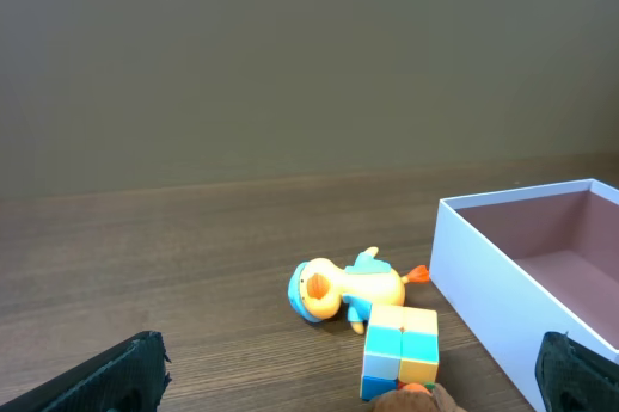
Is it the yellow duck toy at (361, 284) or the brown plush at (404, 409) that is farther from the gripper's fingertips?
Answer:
the yellow duck toy
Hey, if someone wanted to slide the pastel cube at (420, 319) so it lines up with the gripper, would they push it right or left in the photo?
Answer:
left
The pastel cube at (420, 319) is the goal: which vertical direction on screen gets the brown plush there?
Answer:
up
